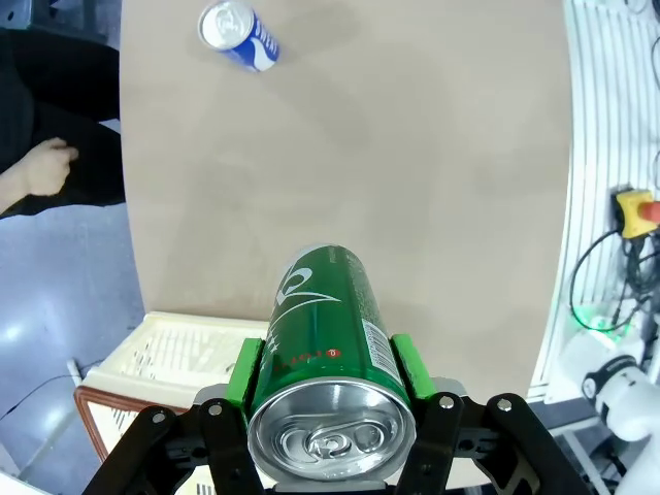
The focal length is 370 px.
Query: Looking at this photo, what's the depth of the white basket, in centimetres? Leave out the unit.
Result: 39.7
